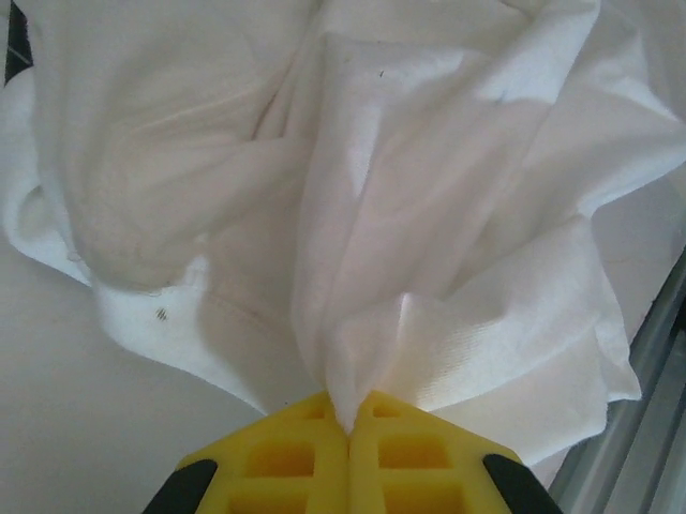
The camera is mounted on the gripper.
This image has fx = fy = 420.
**Question:** Depth of the spot at pixel (540, 191) from the viewer?
**Answer:** 5.9 inches

**Question:** Depth of the t-shirt at (429, 213) from the viewer?
**Answer:** 5.1 inches

**Question:** Depth of the spot at pixel (577, 273) from the viewer?
**Answer:** 4.4 inches

**Question:** Depth of the spot at pixel (173, 356) from the viewer?
**Answer:** 4.3 inches

**Question:** Depth of the spot at pixel (179, 127) from the viewer?
**Answer:** 4.3 inches

**Question:** Depth of the spot at pixel (512, 438) from the viewer?
**Answer:** 4.2 inches

**Question:** How far does the camera sit from the spot at pixel (422, 345)?
**Answer:** 3.5 inches

**Question:** Estimate, in the real 3D scene, the distance from the t-shirt at (429, 213) to the spot at pixel (540, 191).
**Answer:** 1.9 inches

